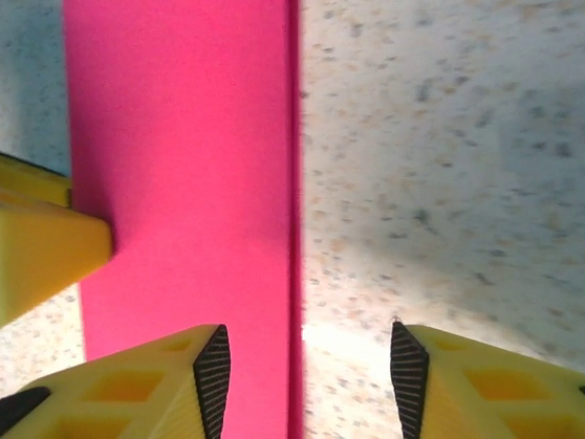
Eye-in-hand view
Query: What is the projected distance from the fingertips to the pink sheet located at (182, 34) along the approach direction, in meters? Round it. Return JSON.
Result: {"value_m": 0.07}
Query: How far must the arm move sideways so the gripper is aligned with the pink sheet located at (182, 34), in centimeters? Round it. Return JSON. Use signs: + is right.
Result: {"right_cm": -4}
